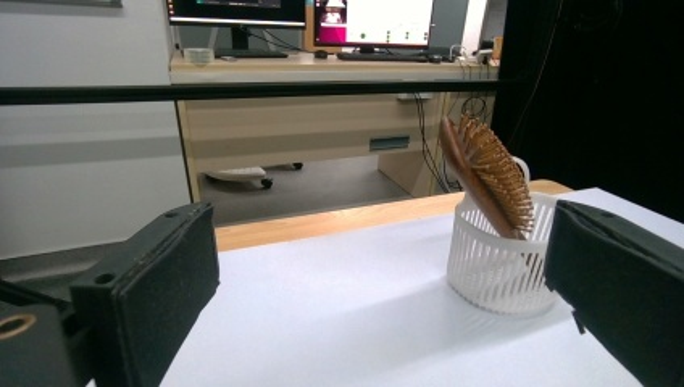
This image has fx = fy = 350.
The camera sees the basket near (494, 270) at a depth of 13 inches.
In the real world, the longest dimension of the wooden paddle hairbrush near (487, 173) is about 5 inches.
From the viewpoint of this photo, the monitor near (363, 24) is 68 inches away.
The real-world distance between the basket near (494, 270) and the wooden paddle hairbrush near (487, 173) is approximately 4 inches.
